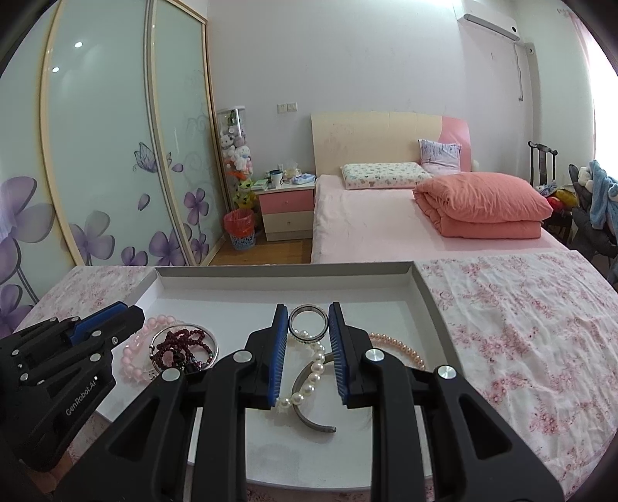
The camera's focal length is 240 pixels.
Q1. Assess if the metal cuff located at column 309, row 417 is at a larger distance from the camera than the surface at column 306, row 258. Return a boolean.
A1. False

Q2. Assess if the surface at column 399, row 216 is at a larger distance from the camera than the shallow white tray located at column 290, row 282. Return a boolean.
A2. True

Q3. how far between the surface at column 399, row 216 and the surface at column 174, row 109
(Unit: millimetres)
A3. Roughly 1631 millimetres.

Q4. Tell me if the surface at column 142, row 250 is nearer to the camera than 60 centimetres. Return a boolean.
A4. False

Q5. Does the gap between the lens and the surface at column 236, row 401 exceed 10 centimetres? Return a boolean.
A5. False

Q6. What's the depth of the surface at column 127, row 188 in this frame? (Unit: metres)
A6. Roughly 0.957 metres.

